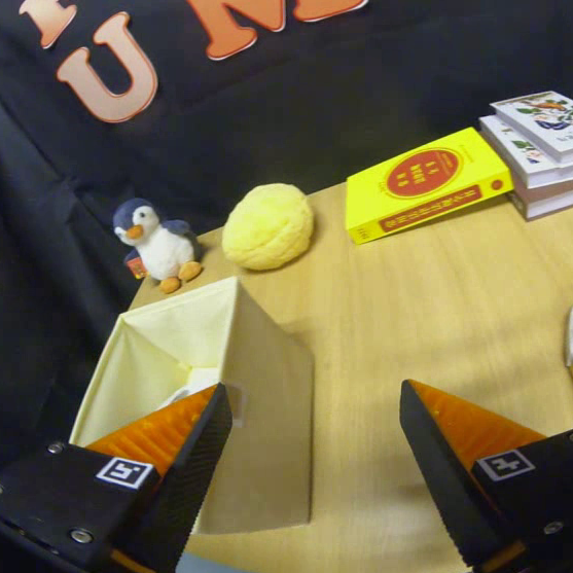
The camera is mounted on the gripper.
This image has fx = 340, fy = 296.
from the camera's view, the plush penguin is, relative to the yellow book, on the left.
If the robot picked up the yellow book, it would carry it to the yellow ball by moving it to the left in the frame.
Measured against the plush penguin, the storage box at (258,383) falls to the right in the image.
